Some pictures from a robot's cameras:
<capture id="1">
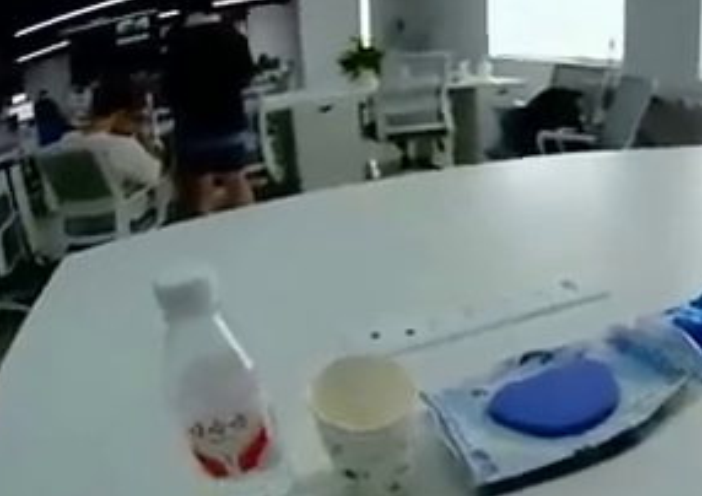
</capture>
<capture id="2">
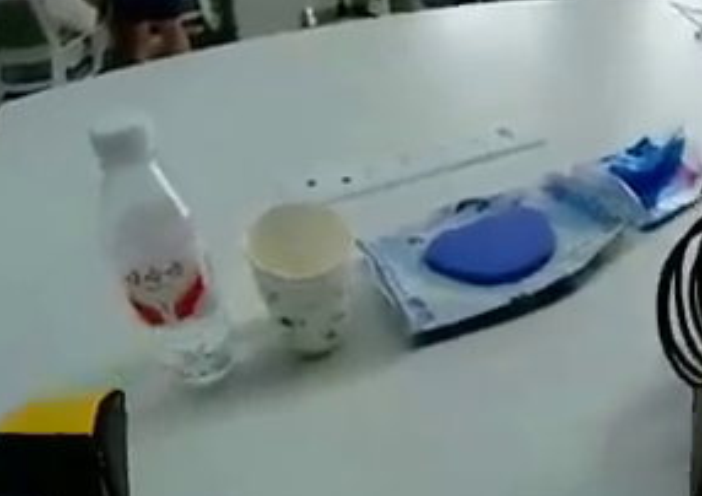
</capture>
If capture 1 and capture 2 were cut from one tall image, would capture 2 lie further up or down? down
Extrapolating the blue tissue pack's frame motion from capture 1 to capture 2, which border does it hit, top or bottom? top
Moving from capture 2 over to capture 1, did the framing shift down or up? up
